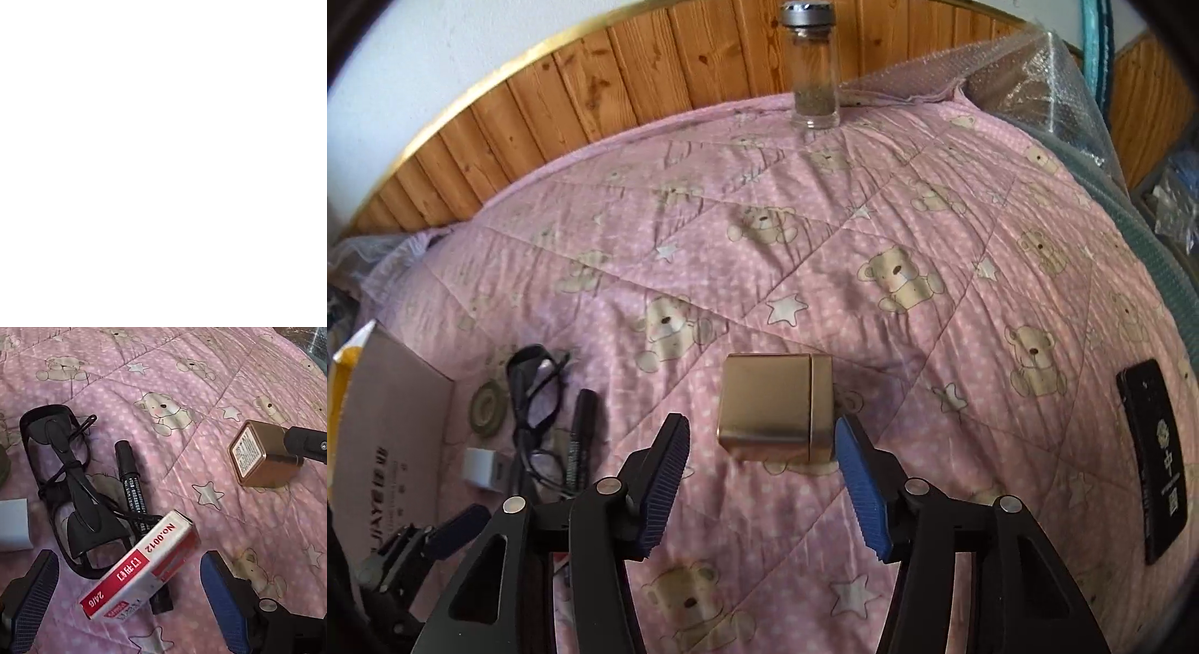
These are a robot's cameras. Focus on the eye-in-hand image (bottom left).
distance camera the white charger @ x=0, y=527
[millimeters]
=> Roughly 130 millimeters
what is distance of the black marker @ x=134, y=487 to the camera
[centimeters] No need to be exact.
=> Roughly 18 centimeters
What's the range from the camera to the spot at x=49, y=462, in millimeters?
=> Roughly 185 millimeters
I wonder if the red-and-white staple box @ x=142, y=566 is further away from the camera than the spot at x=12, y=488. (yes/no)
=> No
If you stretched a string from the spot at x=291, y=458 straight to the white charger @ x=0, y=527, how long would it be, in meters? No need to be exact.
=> Roughly 0.23 meters
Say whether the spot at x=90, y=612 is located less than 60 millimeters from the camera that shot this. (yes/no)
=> No
